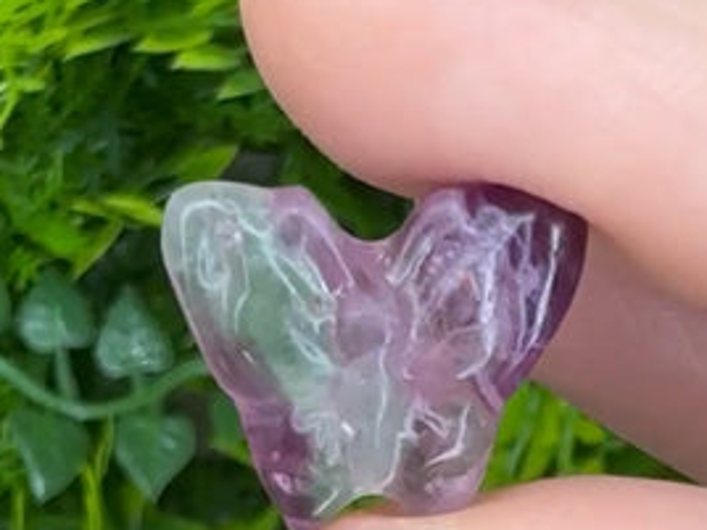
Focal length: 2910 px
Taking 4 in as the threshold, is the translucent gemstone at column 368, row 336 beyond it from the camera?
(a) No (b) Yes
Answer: b
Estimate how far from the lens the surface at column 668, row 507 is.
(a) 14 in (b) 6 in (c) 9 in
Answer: b
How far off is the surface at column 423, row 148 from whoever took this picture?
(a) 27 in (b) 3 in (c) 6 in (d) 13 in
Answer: c
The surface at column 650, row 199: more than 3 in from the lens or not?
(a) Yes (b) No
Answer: a
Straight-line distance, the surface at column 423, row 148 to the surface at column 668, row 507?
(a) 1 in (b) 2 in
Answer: a
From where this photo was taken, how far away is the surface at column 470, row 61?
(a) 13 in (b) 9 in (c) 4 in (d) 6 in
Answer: d
